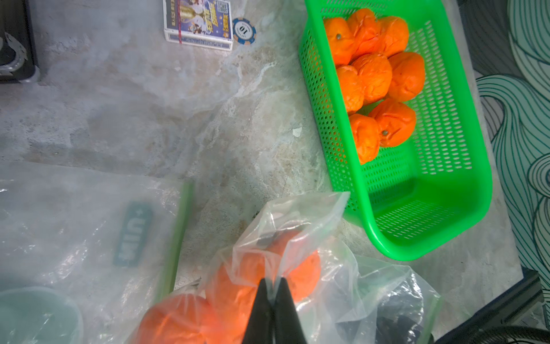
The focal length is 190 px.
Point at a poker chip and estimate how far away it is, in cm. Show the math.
Pixel: (243, 29)
Opposite edges: (243, 18), (245, 44)
Apparent span = sqrt((245 - 243)^2 + (44 - 18)^2) = 26 px
True span: about 4.2 cm
Depth = focal length * true span / apparent span = 190 * 4.2 / 26 = 30.7 cm
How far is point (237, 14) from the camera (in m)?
0.302
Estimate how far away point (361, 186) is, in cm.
22.3
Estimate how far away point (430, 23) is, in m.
0.327
